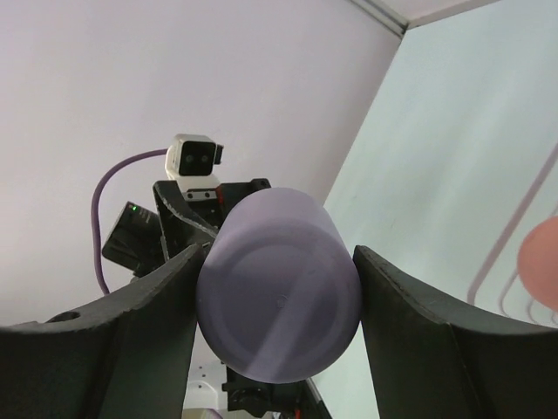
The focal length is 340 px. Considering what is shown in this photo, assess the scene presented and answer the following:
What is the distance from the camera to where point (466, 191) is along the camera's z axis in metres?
0.456

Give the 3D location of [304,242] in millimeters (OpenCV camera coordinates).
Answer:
(7, 10, 114)

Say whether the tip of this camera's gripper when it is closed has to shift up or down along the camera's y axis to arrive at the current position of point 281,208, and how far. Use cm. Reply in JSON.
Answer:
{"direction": "up", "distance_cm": 1.8}

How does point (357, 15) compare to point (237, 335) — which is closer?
point (237, 335)

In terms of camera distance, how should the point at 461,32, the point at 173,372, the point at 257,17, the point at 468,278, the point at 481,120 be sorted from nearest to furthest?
the point at 173,372, the point at 468,278, the point at 481,120, the point at 461,32, the point at 257,17

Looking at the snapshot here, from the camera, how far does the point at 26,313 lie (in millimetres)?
740

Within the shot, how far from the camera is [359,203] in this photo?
666 millimetres

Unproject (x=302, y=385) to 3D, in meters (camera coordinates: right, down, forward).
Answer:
(0.036, 0.312, 0.609)

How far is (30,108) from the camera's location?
0.631 meters

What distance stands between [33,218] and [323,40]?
0.722 m

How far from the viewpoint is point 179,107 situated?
0.709 m

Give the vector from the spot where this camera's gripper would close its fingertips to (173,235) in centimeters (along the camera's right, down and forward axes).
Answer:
(-10.0, 0.5, 16.8)

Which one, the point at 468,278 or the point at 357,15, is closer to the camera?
the point at 468,278

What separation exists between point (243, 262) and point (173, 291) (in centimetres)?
2.4

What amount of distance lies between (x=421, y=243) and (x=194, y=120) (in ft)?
1.681

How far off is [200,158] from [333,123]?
1.671ft

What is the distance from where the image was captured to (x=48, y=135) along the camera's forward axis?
65.2 cm

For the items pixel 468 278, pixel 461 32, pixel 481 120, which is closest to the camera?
pixel 468 278

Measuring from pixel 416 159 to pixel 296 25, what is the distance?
1.324 ft

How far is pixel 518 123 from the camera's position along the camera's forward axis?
421mm

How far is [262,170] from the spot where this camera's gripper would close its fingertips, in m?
0.662

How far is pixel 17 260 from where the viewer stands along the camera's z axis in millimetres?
701

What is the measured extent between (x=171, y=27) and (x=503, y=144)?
0.616 metres

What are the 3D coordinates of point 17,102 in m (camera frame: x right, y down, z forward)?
(-0.489, -0.201, 0.622)

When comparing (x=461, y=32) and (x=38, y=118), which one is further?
(x=38, y=118)

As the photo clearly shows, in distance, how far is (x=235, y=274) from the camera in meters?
0.115

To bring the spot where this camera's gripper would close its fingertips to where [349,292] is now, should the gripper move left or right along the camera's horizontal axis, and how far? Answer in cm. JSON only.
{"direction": "right", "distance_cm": 2.4}
